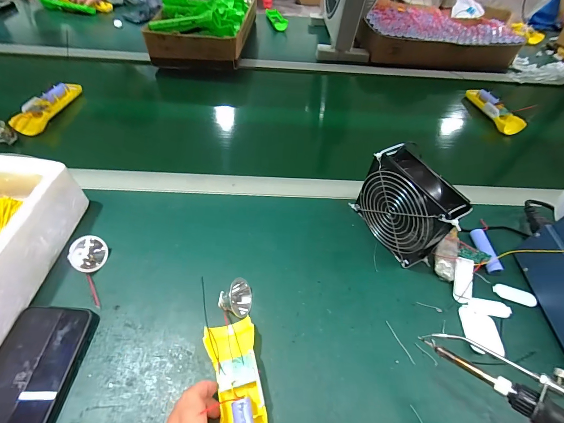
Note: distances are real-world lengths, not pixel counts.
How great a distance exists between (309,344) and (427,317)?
0.508ft

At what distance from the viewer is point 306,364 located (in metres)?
0.314

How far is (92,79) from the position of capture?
3.770ft

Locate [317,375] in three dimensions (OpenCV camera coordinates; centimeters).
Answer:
(3.8, 17.7, 30.8)

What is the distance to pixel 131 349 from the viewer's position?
1.028 feet

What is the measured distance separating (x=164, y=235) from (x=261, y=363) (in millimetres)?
224

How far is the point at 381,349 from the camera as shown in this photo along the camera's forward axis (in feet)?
1.087

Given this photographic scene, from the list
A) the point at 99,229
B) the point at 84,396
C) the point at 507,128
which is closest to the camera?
the point at 84,396

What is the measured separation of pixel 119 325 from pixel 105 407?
8.0 cm

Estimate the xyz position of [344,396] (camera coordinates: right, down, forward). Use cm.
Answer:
(6.5, 19.4, 29.9)

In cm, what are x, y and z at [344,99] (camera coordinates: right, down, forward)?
(20.4, -36.8, 94.1)

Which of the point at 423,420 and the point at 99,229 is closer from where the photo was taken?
the point at 423,420

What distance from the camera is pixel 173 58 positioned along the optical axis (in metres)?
0.671

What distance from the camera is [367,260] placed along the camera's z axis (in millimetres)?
401

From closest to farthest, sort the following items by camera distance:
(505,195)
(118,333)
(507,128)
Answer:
(118,333), (505,195), (507,128)

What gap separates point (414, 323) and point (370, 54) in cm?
70.9

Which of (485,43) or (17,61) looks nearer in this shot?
(485,43)

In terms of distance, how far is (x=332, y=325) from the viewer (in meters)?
0.344

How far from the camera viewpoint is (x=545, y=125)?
852 mm

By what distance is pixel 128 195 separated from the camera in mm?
451

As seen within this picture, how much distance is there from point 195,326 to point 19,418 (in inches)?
8.53

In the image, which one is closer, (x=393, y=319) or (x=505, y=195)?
(x=393, y=319)

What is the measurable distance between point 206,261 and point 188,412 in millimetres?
189
